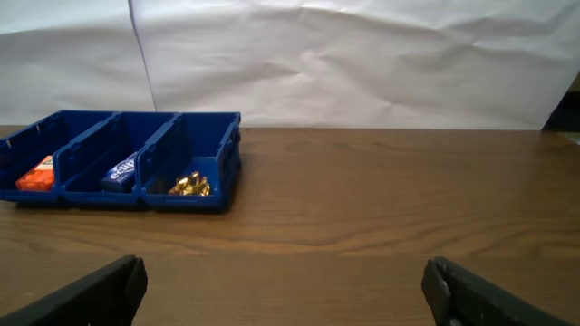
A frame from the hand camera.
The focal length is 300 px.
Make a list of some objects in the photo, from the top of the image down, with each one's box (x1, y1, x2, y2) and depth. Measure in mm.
- blue plastic bin: [0, 110, 113, 202], 396 mm
- blue plastic bin: [137, 112, 241, 209], 497 mm
- blue plastic bin: [54, 112, 176, 205], 385 mm
- blue snack package: [101, 152, 137, 192], 376 mm
- orange snack package: [16, 156, 54, 191], 378 mm
- gold wrapped candy: [168, 171, 211, 196], 415 mm

